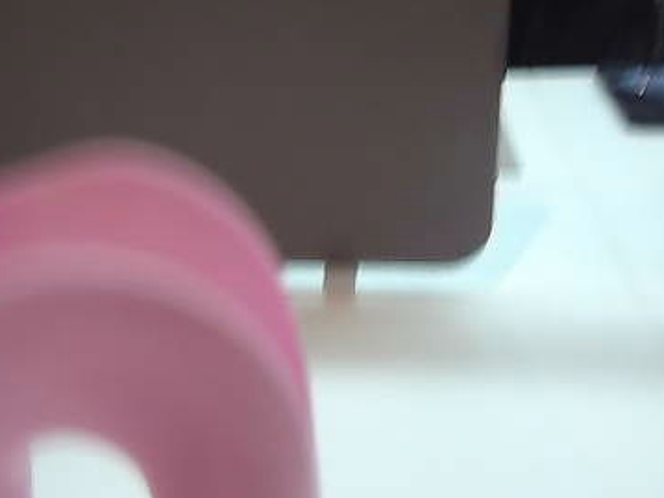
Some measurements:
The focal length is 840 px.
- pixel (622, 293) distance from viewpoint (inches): 23
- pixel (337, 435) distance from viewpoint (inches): 17
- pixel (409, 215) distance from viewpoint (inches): 22
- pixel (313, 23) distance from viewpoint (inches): 20
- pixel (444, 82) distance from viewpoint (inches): 20
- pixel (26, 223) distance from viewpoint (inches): 7
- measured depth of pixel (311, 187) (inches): 22
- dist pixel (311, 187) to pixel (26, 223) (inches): 16
